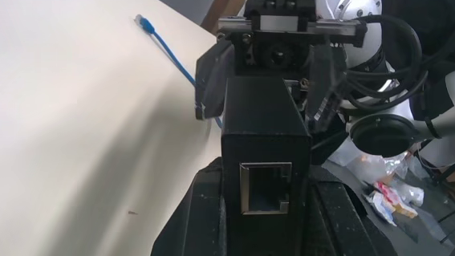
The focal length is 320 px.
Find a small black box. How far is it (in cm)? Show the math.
Location: (264, 190)
Opposite edges: (224, 193), (303, 193)
Size in pixels = 303 − 224 = 79 px
Real size ≈ 1.9 cm
Depth = focal length × real size / size in pixels = 320 × 1.9 / 79 = 7.7 cm
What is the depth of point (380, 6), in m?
0.266
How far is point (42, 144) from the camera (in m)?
0.213
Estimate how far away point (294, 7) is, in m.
0.169
